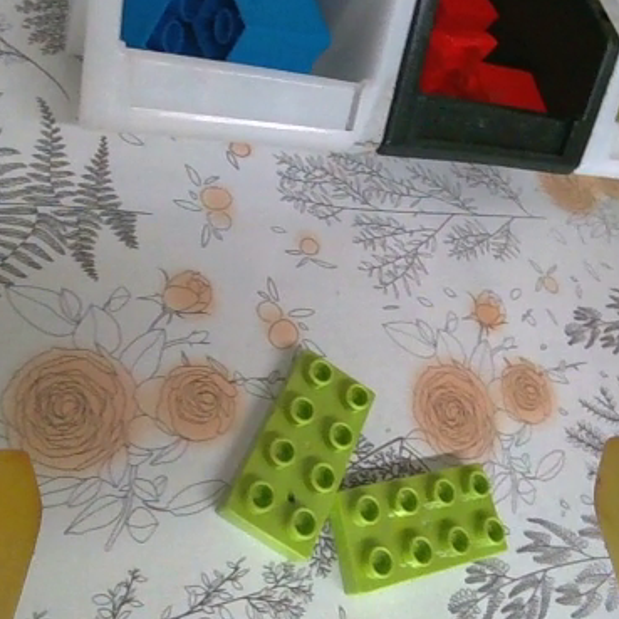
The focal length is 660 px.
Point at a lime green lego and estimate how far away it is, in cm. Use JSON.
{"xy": [286, 487], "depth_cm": 20.9}
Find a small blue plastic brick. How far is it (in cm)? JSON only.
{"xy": [259, 19], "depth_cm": 23.8}
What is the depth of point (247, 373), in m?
0.233
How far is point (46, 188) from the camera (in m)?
0.235
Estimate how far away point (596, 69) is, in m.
0.312
